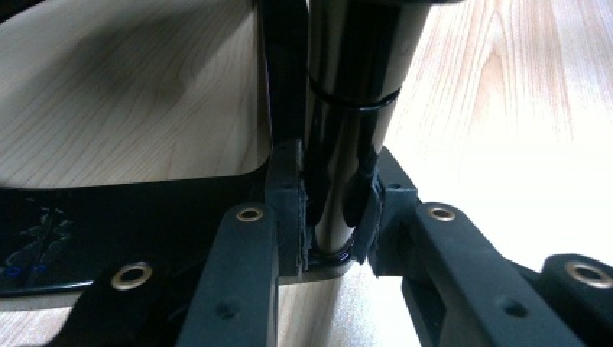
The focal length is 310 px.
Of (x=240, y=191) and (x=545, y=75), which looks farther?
(x=545, y=75)

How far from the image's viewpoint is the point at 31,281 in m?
0.09

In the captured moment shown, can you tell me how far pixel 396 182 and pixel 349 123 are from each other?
0.03 meters

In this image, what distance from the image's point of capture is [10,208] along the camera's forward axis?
0.10 m

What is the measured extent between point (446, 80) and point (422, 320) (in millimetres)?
144

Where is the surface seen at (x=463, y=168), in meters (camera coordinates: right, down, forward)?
(0.070, -0.002, 0.140)

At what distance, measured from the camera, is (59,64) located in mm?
168

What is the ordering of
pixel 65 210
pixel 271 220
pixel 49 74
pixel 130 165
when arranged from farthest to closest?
pixel 49 74, pixel 130 165, pixel 65 210, pixel 271 220

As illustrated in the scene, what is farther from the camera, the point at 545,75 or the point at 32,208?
the point at 545,75

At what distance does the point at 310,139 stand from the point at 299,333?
0.211ft

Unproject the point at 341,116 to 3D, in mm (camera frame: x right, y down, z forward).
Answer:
(7, -11, 63)

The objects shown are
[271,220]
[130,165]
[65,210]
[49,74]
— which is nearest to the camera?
[271,220]

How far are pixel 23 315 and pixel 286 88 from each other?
0.400 feet

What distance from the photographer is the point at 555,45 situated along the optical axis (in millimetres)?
197

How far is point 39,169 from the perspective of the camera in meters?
0.13

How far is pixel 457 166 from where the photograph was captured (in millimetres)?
140

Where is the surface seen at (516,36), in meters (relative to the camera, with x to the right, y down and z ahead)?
(0.136, -0.088, 0.201)

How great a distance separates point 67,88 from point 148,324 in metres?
0.16

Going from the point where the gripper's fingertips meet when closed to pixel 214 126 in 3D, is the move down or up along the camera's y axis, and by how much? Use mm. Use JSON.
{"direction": "up", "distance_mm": 24}

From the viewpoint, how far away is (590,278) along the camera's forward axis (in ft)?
0.20

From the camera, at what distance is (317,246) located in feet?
0.31

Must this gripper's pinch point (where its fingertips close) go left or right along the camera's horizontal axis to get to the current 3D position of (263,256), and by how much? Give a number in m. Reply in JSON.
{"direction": "left", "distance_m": 0.018}

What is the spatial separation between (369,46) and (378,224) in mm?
47

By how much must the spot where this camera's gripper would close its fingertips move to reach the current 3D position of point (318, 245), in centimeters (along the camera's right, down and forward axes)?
(-0.6, 1.9, -1.7)

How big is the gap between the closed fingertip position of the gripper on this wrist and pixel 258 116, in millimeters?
61

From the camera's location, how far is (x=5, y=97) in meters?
0.15
